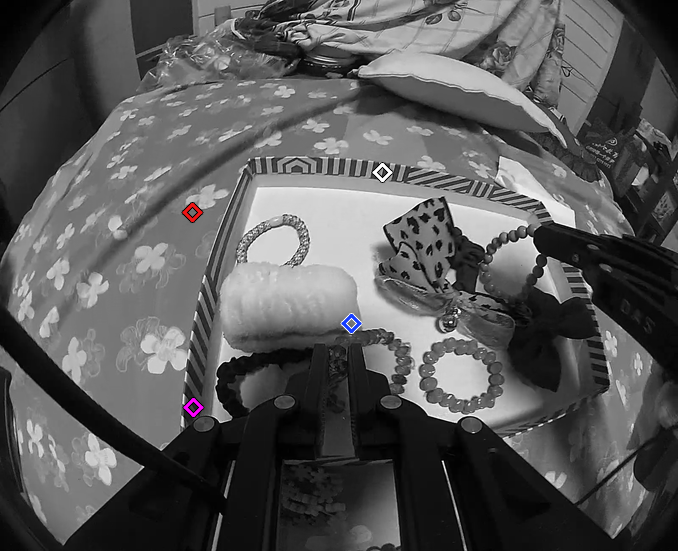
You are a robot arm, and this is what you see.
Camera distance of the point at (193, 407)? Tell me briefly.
4.4 inches, roughly.
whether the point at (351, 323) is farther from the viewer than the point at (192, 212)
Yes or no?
No.
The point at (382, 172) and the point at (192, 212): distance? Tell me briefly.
I'd say 7.3 inches.
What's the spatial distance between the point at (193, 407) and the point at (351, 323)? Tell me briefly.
I get 4.0 inches.
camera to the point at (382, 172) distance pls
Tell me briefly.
I'd estimate 8.8 inches.
